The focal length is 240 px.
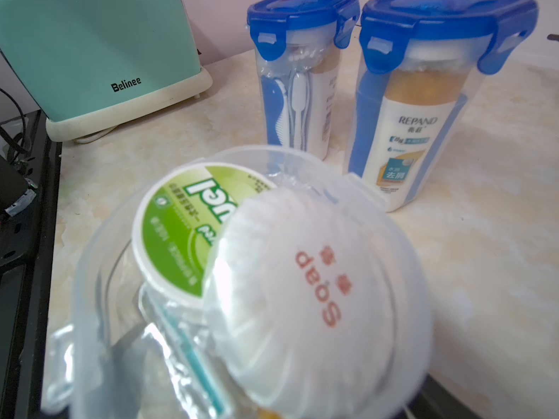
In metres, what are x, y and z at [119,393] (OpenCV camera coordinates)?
(-0.055, 0.059, 0.078)

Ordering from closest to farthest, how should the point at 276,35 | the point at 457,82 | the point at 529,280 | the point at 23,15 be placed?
the point at 457,82 → the point at 276,35 → the point at 529,280 → the point at 23,15

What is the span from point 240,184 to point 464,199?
0.26 meters

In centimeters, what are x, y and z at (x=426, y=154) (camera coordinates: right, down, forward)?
(11.0, -4.0, 19.6)

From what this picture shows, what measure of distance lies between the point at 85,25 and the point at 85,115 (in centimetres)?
11.2

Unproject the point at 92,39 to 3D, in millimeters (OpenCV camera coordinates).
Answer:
(-257, -218, 291)

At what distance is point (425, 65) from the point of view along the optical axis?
14.6cm

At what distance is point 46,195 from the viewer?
0.27 metres

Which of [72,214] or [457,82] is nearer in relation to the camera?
[457,82]

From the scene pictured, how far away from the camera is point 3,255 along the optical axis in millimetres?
208

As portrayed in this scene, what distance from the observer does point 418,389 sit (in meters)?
0.07

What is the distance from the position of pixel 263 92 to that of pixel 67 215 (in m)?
0.26

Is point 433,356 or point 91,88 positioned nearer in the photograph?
point 433,356

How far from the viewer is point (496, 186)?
261 mm

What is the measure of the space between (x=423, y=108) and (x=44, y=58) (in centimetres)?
43.9

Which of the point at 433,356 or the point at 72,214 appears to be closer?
the point at 433,356

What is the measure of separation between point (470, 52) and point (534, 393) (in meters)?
0.18

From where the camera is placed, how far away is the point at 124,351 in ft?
0.25

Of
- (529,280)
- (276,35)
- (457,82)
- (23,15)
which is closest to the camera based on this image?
(457,82)

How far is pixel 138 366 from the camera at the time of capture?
15.0 cm

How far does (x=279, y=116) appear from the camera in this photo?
235 mm

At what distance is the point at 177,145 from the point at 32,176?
19.7cm

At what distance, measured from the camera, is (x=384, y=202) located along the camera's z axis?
9.10 inches
